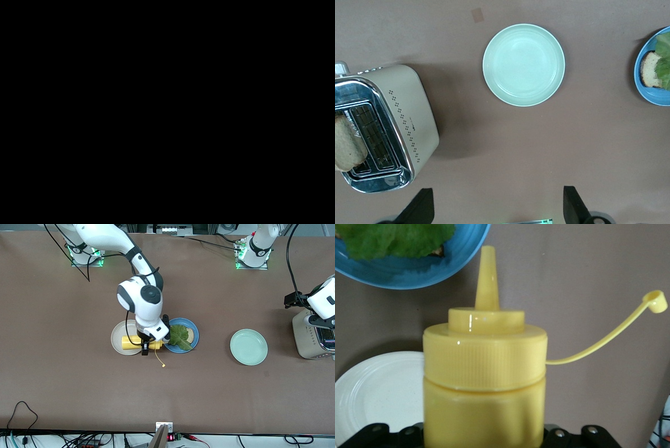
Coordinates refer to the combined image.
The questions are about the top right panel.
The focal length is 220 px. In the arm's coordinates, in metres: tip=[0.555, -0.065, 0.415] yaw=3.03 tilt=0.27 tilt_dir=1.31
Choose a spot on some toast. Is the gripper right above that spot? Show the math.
Toast: pixel (345, 142)
Going straight down, the gripper lands at: (515, 76)
Offset right in the image ≈ -0.327 m
Offset up in the image ≈ -0.087 m
Image right, in the arm's axes = (cos(yaw), sin(yaw)) = (cos(3.03), sin(3.03)) = (-0.994, 0.111)
Image up, in the arm's axes = (-sin(yaw), cos(yaw)) = (-0.111, -0.994)
Move = offset right × image right + offset up × image up = -0.327 × (-0.994, 0.111) + (-0.087) × (-0.111, -0.994) = (0.335, 0.050) m
New position = tip + move = (0.555, -0.065) + (0.335, 0.050) = (0.890, -0.015) m
Length of the move = √(0.335² + 0.050²) = 0.339 m
Lined up (within 0.02 m)? 0.339 ≥ 0.02, so no
